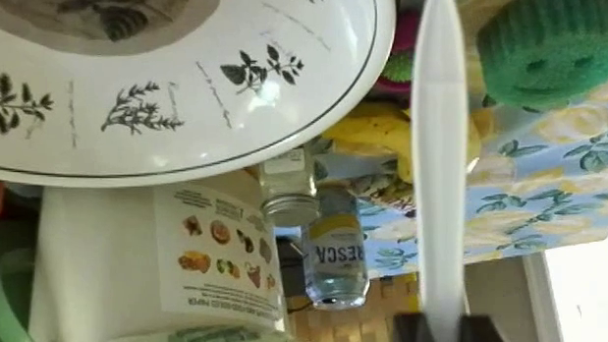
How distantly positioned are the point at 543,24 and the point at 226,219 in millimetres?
281

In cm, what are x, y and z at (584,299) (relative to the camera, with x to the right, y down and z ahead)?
(125.8, 57.4, 316.5)

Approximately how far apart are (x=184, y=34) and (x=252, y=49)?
0.153 feet

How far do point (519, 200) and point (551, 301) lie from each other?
2.516 meters

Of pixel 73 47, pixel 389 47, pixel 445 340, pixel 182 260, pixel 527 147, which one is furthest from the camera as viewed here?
pixel 527 147

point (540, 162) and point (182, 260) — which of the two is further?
point (540, 162)

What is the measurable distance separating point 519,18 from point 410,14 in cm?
7.3

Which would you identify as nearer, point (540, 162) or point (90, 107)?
point (90, 107)

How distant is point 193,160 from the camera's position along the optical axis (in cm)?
52.2

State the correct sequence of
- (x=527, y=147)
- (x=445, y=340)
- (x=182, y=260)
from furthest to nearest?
(x=527, y=147) > (x=182, y=260) > (x=445, y=340)

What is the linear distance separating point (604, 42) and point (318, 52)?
0.684 ft

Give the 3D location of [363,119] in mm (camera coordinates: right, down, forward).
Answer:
(51, -43, 621)

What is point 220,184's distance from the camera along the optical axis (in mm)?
601

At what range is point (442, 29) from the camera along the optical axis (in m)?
0.155

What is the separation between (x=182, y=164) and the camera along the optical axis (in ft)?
1.721

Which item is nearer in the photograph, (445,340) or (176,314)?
(445,340)

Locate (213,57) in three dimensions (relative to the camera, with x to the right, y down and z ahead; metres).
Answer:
(-0.059, -0.073, 0.482)

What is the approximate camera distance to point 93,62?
1.589 ft

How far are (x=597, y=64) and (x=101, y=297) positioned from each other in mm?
398

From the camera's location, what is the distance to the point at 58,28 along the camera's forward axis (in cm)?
46.4

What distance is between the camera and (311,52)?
1.452 ft

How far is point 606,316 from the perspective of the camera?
3123mm

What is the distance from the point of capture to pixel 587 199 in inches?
35.20
